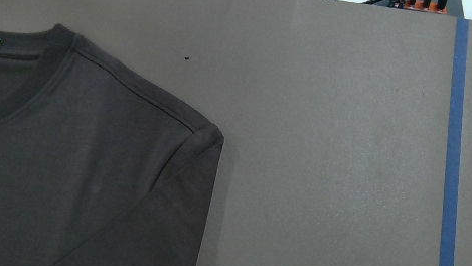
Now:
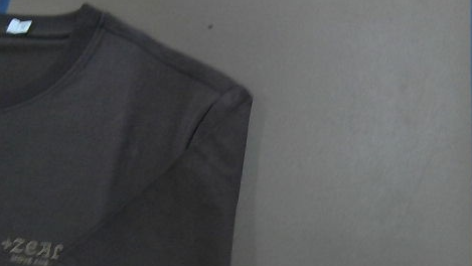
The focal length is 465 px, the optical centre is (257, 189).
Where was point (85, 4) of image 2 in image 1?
[58, 24]
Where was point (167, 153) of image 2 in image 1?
[130, 193]
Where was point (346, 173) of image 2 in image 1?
[313, 227]
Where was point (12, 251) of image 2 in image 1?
out of view
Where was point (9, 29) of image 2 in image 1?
out of view
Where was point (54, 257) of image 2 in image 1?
out of view
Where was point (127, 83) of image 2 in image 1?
[94, 113]
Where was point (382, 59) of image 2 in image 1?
[360, 108]
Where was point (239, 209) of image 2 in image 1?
[199, 257]
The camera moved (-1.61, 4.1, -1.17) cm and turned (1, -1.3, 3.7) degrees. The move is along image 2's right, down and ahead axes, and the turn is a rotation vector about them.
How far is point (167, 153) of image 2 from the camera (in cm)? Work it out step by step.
In image 1: (130, 193)
Lens distortion: small
Corrected for the turn = (130, 193) rotated by (-1, 1.3, -3.7) degrees = (142, 209)
Shift in y = 209 - 153 = 56 px
Pixels from centre = 209 - 189 = 20 px
Depth = (focal length * move down - pixels from centre * move ahead) / shift = (465 * 4.1 - 20 * (-1.17)) / 56 = (1906.5 - (-23.4)) / 56 = 1929.9 / 56 = 34.5 cm
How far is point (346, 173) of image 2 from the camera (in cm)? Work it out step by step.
In image 1: (313, 227)
Lens distortion: small
Corrected for the turn = (313, 227) rotated by (-1, 1.3, -3.7) degrees = (326, 231)
Shift in y = 231 - 173 = 58 px
Pixels from centre = 231 - 189 = 42 px
Depth = (focal length * move down - pixels from centre * move ahead) / shift = (465 * 4.1 - 42 * (-1.17)) / 58 = (1906.5 - (-49.14)) / 58 = 1955.64 / 58 = 33.7 cm
